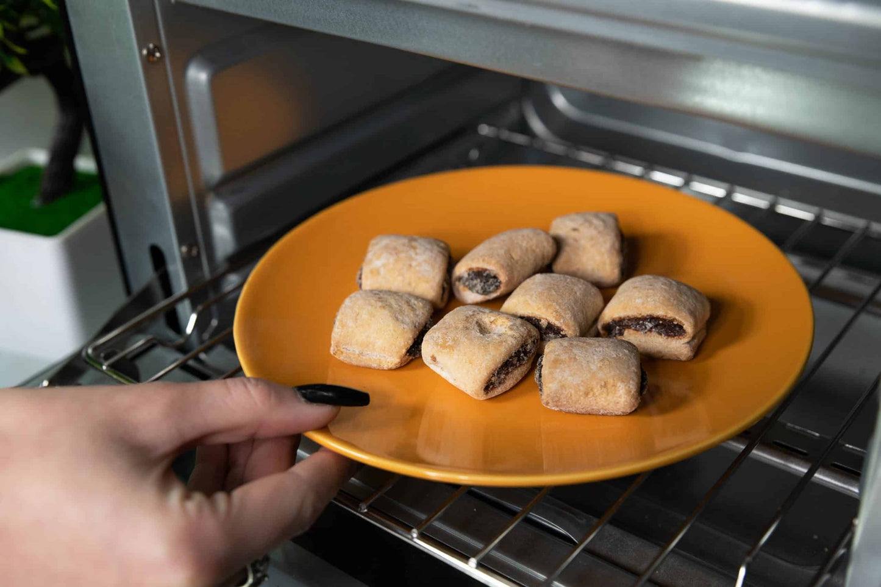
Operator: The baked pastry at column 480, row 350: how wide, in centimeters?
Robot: approximately 3.9 cm
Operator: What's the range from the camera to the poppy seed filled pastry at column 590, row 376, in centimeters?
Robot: approximately 41.0 cm
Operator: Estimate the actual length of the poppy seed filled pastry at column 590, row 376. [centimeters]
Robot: approximately 3.7 cm
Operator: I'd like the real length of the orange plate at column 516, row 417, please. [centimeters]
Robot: approximately 20.6 cm
